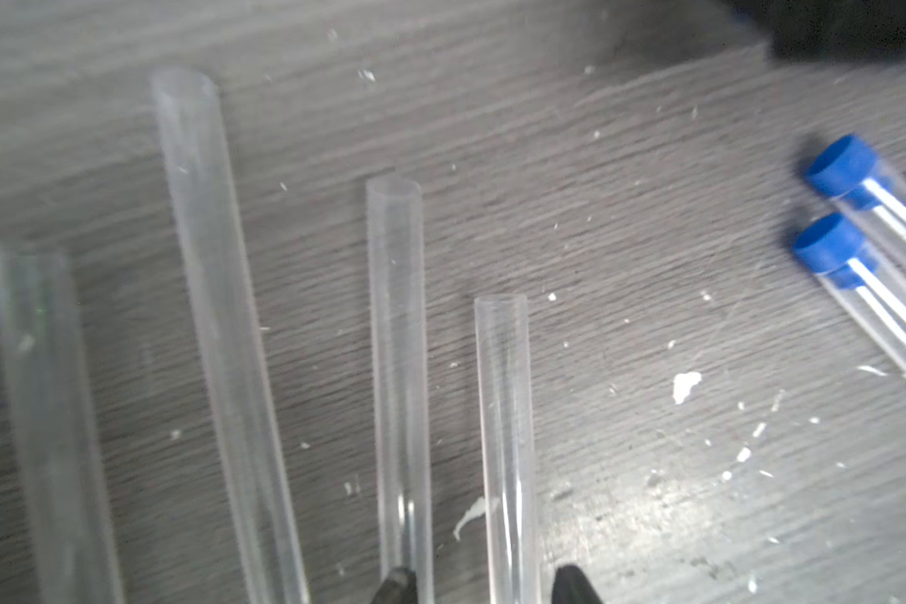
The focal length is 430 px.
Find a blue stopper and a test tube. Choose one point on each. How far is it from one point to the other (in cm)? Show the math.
Blue stopper: at (830, 241), depth ≈ 12.9 cm
Test tube: at (199, 185), depth ≈ 12.3 cm
Difference across the image ≈ 18.6 cm
Depth difference = 12.9 - 12.3 = 0.6 cm
Distance = sqrt(difference across the image^2 + depth difference^2) = sqrt(18.6^2 + 0.6^2) = 18.6 cm
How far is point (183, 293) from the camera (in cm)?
12.2
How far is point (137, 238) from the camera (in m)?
0.122
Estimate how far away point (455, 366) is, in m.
0.129
